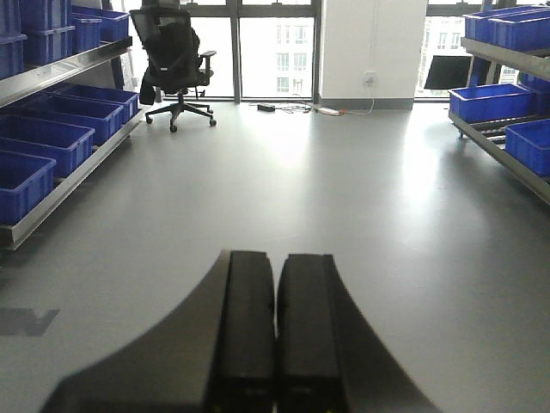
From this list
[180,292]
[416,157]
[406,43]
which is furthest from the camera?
[406,43]

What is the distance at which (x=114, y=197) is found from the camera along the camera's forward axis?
7.882 ft

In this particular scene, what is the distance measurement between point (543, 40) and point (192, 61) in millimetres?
2399

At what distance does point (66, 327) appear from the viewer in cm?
147.6

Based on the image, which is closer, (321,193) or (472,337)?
(472,337)

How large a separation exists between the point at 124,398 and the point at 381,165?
2.861 meters

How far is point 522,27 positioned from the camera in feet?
7.488

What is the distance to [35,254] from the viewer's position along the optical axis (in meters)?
1.884

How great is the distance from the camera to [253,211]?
2243mm

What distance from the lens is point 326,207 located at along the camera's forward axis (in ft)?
7.477

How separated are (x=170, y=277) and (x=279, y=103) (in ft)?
9.600

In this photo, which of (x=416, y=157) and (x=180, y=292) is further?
(x=416, y=157)

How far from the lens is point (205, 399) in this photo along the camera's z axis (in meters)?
0.065

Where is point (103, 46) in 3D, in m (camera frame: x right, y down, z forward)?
(-0.964, -0.856, 2.593)

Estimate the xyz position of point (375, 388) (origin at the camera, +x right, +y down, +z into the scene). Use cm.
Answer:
(1.8, 3.3, 7.1)

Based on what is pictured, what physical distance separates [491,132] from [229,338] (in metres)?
3.113

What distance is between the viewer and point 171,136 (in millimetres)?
3404

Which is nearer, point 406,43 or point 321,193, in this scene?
point 321,193

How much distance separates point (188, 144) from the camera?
322.4 cm

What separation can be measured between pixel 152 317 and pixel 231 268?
1511 millimetres

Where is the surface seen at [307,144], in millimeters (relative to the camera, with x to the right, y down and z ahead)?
(331, -322, 3202)

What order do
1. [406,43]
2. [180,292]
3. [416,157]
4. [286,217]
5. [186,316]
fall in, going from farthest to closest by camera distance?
[406,43]
[416,157]
[286,217]
[180,292]
[186,316]

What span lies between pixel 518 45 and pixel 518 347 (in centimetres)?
168.9
